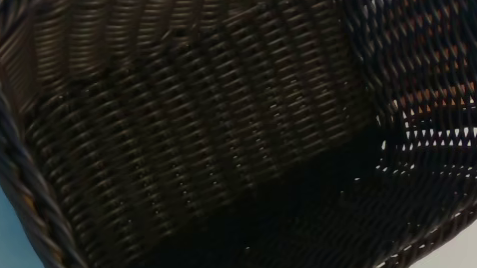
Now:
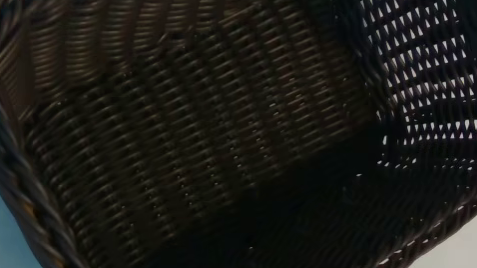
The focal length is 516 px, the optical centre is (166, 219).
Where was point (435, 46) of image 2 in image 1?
[437, 54]
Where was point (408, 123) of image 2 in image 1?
[407, 129]
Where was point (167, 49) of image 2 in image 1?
[170, 46]
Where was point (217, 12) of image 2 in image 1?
[221, 11]
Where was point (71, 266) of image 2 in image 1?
[69, 259]
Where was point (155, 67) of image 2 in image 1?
[157, 64]
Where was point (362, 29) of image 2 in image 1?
[365, 34]
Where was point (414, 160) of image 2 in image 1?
[412, 166]
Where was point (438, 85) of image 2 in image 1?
[439, 92]
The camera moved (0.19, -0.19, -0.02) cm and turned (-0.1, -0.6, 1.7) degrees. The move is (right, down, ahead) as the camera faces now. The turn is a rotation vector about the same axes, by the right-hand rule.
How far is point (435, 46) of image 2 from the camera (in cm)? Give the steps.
Same point in image 1: (437, 54)
Lens distortion: small
Corrected for the turn = (437, 54) rotated by (0.1, 0.6, -1.7) degrees = (439, 44)
Parallax in x = 439 - 435 = 4 px, too small to triangulate
Estimated depth ~ 30.7 cm
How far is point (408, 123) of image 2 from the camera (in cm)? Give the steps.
Same point in image 1: (407, 129)
Lens distortion: small
Corrected for the turn = (407, 129) rotated by (0.1, 0.6, -1.7) degrees = (411, 120)
Parallax in x = 411 - 408 = 3 px, too small to triangulate
Estimated depth ~ 33.3 cm
